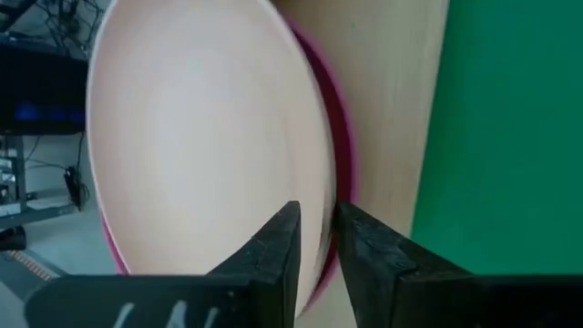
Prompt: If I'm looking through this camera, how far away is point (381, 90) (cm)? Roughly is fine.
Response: Approximately 15cm.

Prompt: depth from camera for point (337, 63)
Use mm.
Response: 164mm from the camera.

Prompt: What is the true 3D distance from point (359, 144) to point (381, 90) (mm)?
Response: I get 31mm.

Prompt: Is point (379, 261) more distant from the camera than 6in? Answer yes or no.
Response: No

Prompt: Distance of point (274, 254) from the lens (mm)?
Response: The camera is 66mm from point (274, 254).

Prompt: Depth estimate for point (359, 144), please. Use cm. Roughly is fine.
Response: Approximately 16cm.

